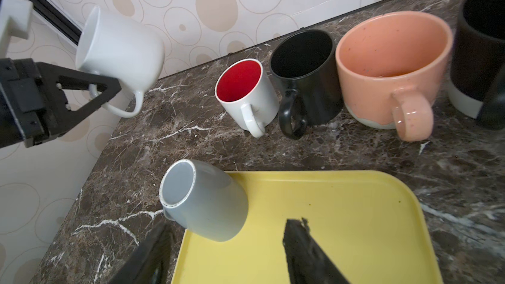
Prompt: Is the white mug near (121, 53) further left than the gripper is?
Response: Yep.

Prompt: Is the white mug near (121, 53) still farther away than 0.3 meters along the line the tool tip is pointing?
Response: Nope.

